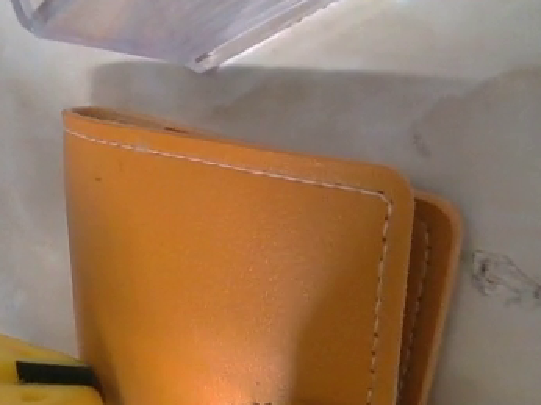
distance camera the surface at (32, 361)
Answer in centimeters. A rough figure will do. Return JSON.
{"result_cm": 13}

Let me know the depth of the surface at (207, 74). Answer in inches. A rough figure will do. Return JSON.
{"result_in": 4}

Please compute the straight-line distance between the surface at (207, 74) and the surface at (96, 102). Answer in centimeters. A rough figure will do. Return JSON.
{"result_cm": 3}

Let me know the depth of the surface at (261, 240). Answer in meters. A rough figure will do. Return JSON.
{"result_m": 0.09}

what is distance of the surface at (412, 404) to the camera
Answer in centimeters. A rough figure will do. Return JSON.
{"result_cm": 10}

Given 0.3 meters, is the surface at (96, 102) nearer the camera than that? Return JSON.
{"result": true}

